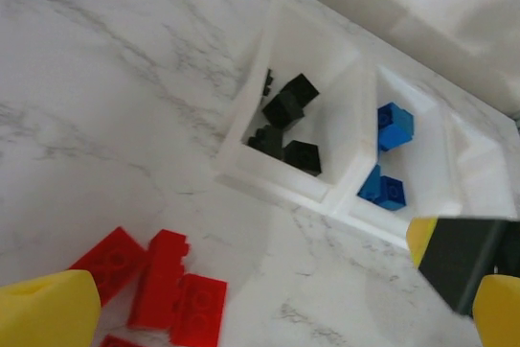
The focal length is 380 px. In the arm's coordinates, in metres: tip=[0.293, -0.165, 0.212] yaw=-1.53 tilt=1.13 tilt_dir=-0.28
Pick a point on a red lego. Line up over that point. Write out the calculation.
Red lego: pixel (116, 259)
Where the gripper would land: (123, 343)
Error right in the picture ≈ -0.015 m
Error up in the picture ≈ 0.051 m
Picture right, in the arm's axes = (cos(yaw), sin(yaw)) = (cos(-1.53), sin(-1.53)) = (0.041, -0.999)
Picture up, in the arm's axes = (-sin(yaw), cos(yaw)) = (0.999, 0.041)
Move = error right * picture right + error up * picture up = -0.015 * (0.041, -0.999) + 0.051 * (0.999, 0.041) = (0.050, 0.017) m
Goal = tip + move = (0.293, -0.165) + (0.050, 0.017) = (0.343, -0.148) m
Length of the move = sqrt(0.050^2 + 0.017^2) = 0.053 m
Lined up already (within 0.02 m)? 0.053 >= 0.02, so no
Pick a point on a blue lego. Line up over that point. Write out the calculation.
Blue lego: pixel (370, 192)
Where the gripper would land: (123, 343)
Error right in the picture ≈ 0.211 m
Error up in the picture ≈ 0.158 m
Picture right, in the arm's axes = (cos(yaw), sin(yaw)) = (cos(-1.53), sin(-1.53)) = (0.041, -0.999)
Picture up, in the arm's axes = (-sin(yaw), cos(yaw)) = (0.999, 0.041)
Move = error right * picture right + error up * picture up = 0.211 * (0.041, -0.999) + 0.158 * (0.999, 0.041) = (0.166, -0.204) m
Goal = tip + move = (0.293, -0.165) + (0.166, -0.204) = (0.459, -0.369) m
Length of the move = sqrt(0.166^2 + (-0.204)^2) = 0.263 m
Lined up already (within 0.02 m)? 0.263 >= 0.02, so no
